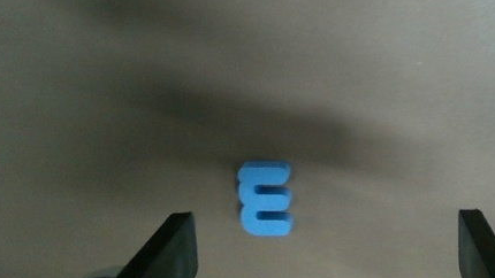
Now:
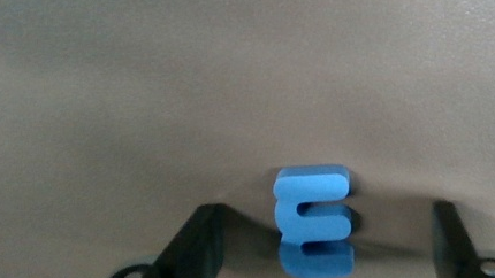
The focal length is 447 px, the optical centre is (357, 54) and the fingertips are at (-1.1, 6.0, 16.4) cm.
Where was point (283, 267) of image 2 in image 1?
[244, 227]
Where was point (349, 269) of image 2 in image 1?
[288, 230]
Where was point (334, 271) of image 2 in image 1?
[277, 231]
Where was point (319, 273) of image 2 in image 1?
[267, 232]
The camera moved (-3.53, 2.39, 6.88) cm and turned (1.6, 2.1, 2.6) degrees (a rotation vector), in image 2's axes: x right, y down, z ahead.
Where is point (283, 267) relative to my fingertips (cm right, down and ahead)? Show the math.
In image 1: (244, 227)
Lens distortion: small
Corrected for the turn = (244, 227) rotated by (-1.6, -2.1, -2.6) degrees = (233, 249)
Shift in x = 233 - 283 = -50 px
Pixels from centre = 233 - 357 = -124 px
Depth = (focal length × move right - pixels from centre × move ahead) / shift = (447 × (-3.53) - (-124) × 6.88) / (-50) = (-1577.91 - (-853.12)) / (-50) = -724.79 / (-50) = 14.5 cm
Right of the camera = (x - centre x) × depth / focal length = (283 - 357) × 14.5 / 447 = -2.4 cm
Down from the camera = (y - centre y) × depth / focal length = (267 - 54) × 14.5 / 447 = 6.9 cm
From the fingertips = (right, down, depth) - fingertips = (-2.4, 6.9, 14.5) - (-1.1, 6.0, 16.4) = (-1.3, 0.9, -1.9) cm
Between the fingers? yes
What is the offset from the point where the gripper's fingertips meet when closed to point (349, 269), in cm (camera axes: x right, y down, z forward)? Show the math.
In image 1: (288, 230)
Lens distortion: small
Corrected for the turn = (288, 230) rotated by (-1.6, -2.1, -2.6) degrees = (279, 249)
Shift in x = 279 - 349 = -70 px
Pixels from centre = 279 - 357 = -78 px
Depth = (focal length × move right - pixels from centre × move ahead) / shift = (447 × (-3.53) - (-78) × 6.88) / (-70) = (-1577.91 - (-536.64)) / (-70) = -1041.27 / (-70) = 14.9 cm
Right of the camera = (x - centre x) × depth / focal length = (349 - 357) × 14.9 / 447 = -0.3 cm
Down from the camera = (y - centre y) × depth / focal length = (269 - 54) × 14.9 / 447 = 7.2 cm
From the fingertips = (right, down, depth) - fingertips = (-0.3, 7.2, 14.9) - (-1.1, 6.0, 16.4) = (0.8, 1.2, -1.5) cm
Between the fingers? maybe
